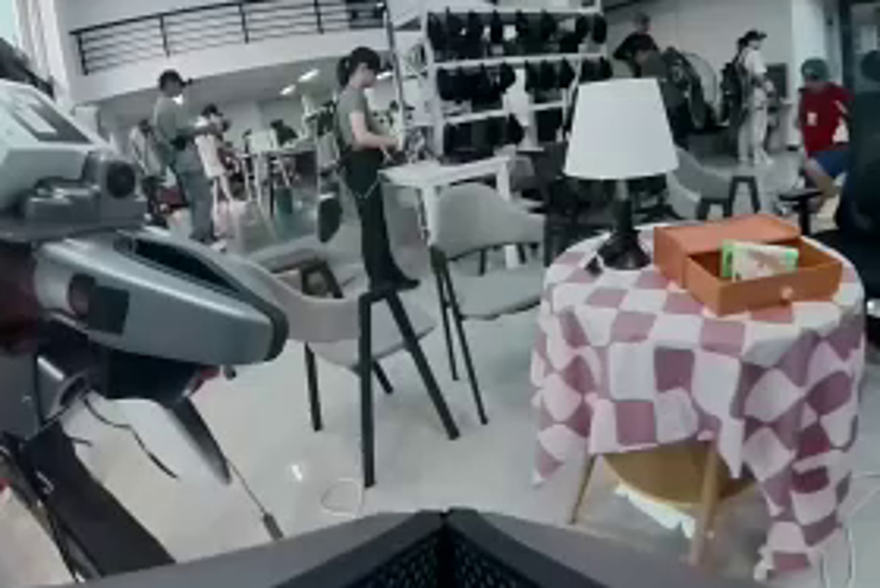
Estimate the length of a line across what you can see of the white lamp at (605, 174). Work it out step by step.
Physical span ≈ 17.1 cm
Opposite edges: (570, 174), (664, 174)
Span in the image = 664 − 570 = 94 px
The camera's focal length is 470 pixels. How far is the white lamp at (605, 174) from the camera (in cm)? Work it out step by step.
Distance = focal length × physical span ÷ span in the image = 470 × 17.1 ÷ 94 = 85.5 cm
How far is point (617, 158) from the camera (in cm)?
81.0
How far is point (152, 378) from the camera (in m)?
0.21
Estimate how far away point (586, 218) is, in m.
3.23
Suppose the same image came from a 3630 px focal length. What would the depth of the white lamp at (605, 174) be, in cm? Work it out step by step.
Distance = focal length × physical span ÷ span in the image = 3630 × 17.1 ÷ 94 = 660.4 cm
